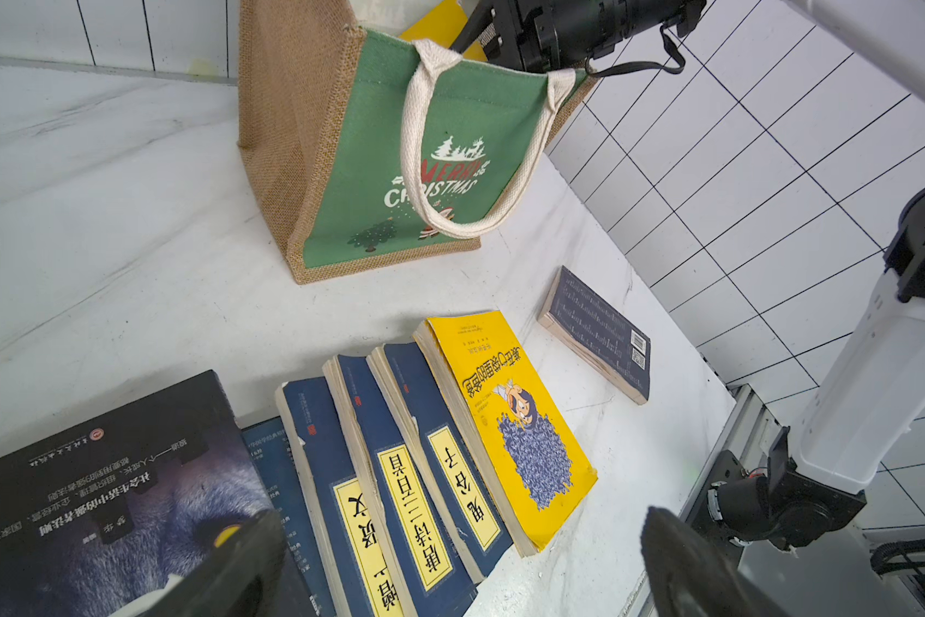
With respect to the fingers, the canvas bag at column 367, row 159 is located on the left.
In the eye-in-hand camera, the up/down gap between the gripper's aim and the canvas bag at column 367, row 159 is 6.3 cm up.
The camera is separated from the canvas bag at column 367, row 159 by 27.5 cm.
